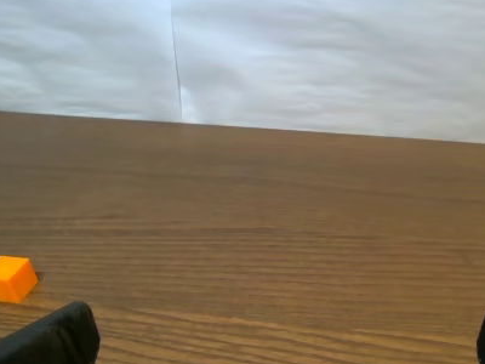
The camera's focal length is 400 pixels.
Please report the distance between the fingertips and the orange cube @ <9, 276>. 0.305 m from the fingertips.
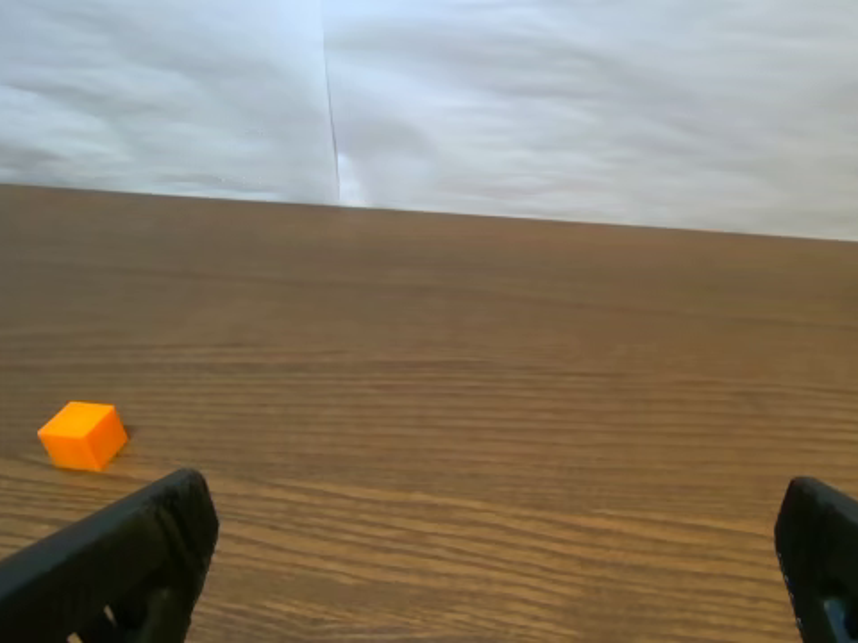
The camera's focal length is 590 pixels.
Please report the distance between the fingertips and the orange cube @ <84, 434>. 0.303 m from the fingertips.
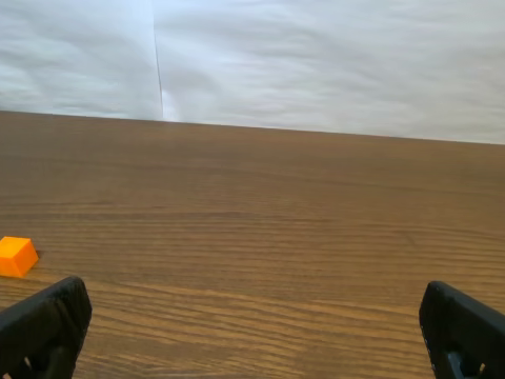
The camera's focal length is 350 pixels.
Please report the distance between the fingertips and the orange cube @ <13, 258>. 0.303 m from the fingertips.
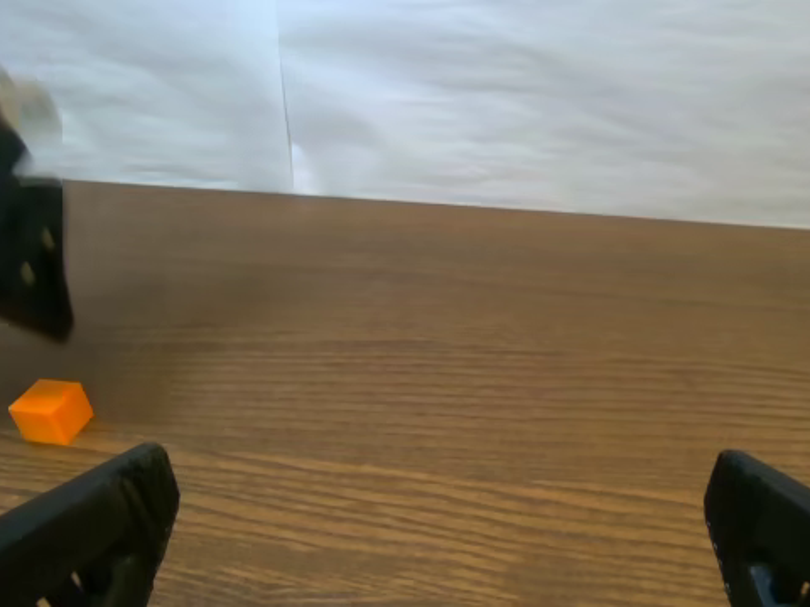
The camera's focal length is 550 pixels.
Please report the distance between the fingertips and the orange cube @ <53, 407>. 0.305 m from the fingertips.
